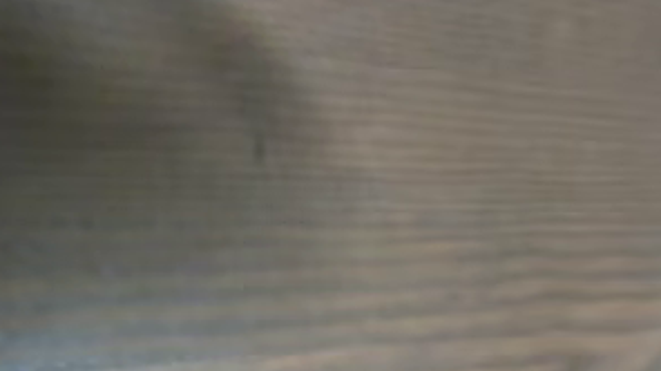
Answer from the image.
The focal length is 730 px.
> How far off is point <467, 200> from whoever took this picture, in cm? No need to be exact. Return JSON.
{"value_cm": 24}
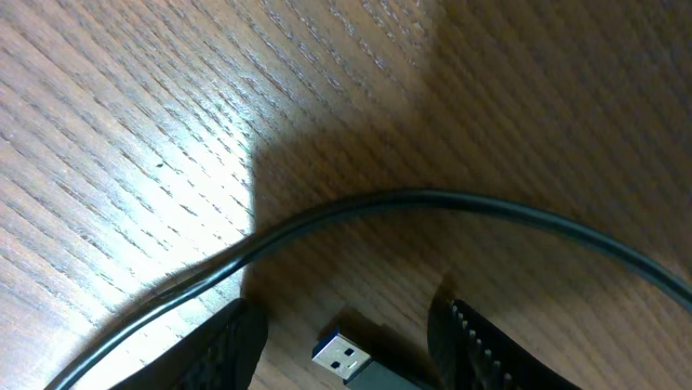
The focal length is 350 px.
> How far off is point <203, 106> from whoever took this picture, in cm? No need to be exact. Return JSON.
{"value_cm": 8}
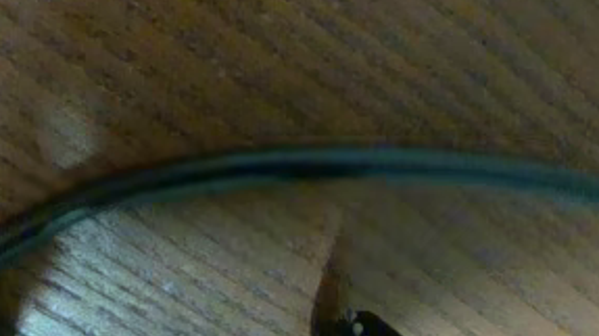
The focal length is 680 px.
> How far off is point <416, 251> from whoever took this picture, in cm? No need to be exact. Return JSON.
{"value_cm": 10}
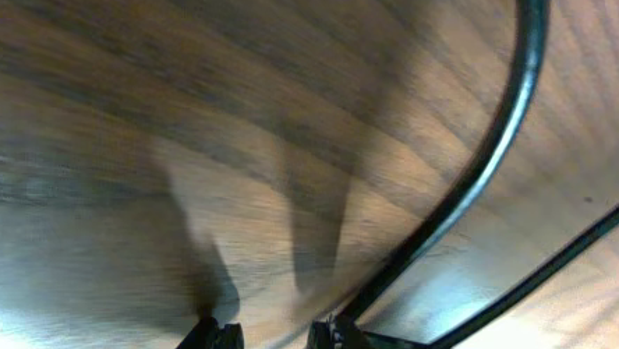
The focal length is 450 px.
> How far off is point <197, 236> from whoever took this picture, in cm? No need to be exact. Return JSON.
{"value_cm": 7}
